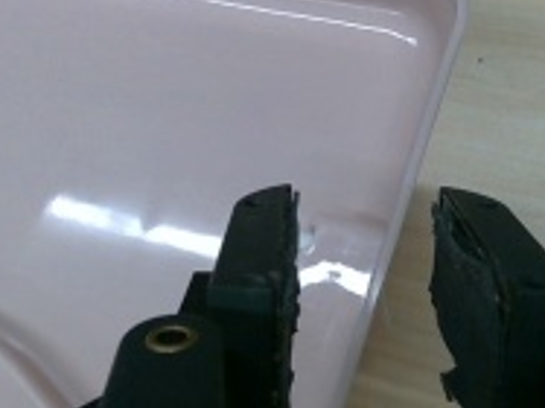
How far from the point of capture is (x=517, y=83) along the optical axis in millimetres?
241

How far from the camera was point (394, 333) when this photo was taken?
0.754 feet

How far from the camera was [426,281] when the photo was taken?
232 mm

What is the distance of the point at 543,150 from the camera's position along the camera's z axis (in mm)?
232

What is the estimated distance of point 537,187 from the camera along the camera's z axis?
0.751 ft

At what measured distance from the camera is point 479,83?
0.804 ft

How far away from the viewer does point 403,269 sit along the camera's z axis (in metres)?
0.235

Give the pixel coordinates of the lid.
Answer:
(59,141)

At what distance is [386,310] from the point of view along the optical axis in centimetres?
23.3
